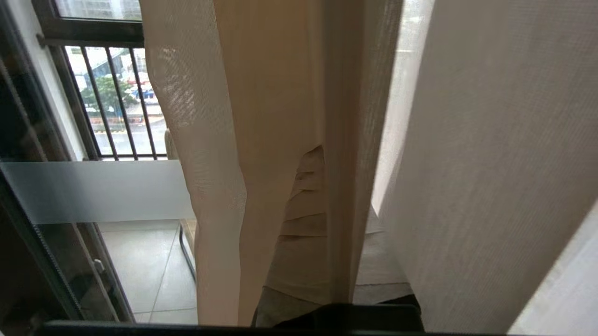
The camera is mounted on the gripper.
Operator: Need depth of the spot at pixel x=142, y=80 from the camera.
A. 1.11m
B. 2.71m
C. 1.73m
Robot: C
